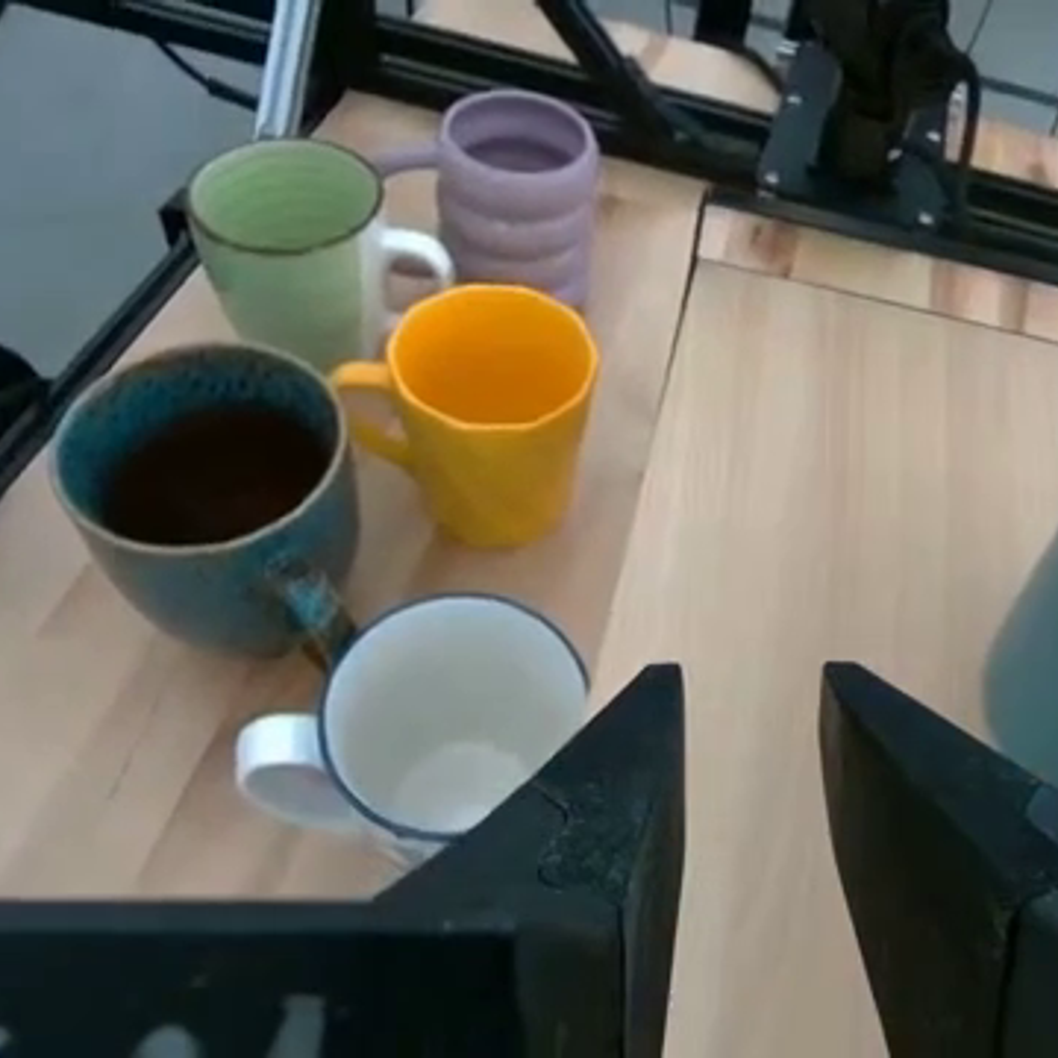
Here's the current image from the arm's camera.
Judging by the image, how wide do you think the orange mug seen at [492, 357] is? 0.103m
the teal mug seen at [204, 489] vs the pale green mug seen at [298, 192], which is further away the pale green mug
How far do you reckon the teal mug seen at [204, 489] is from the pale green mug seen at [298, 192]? 0.162m
